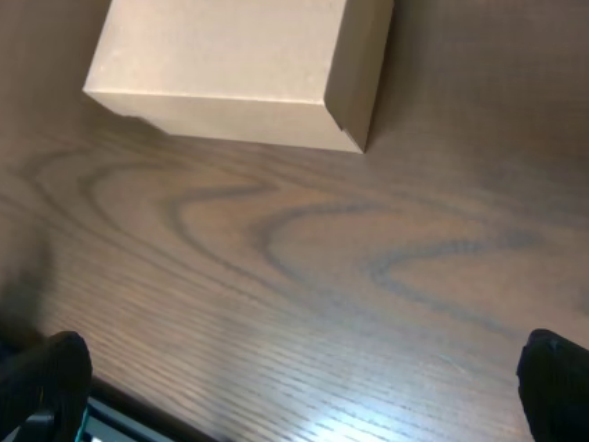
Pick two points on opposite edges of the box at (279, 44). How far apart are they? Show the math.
True size ≈ 21.1 cm
Edge pixels: (104, 27), (382, 54)
Size in pixels = √((382 − 104)² + (54 − 27)²) = 279 px
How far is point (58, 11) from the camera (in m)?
0.54
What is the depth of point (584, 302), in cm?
27.4
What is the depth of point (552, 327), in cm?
27.8
